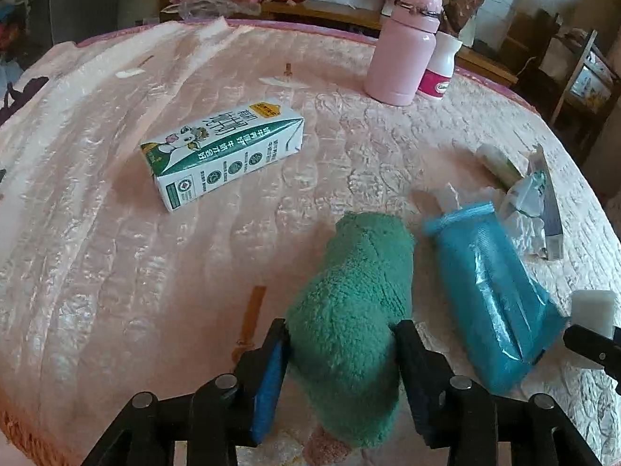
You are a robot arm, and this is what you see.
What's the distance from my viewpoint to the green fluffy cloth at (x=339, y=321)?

10.8 cm

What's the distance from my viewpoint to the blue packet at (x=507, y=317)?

15.8 cm

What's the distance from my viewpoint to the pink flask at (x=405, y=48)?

26.6 cm

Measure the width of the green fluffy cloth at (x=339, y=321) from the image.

4.2 cm

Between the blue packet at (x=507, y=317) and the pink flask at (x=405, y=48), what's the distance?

29.9 cm

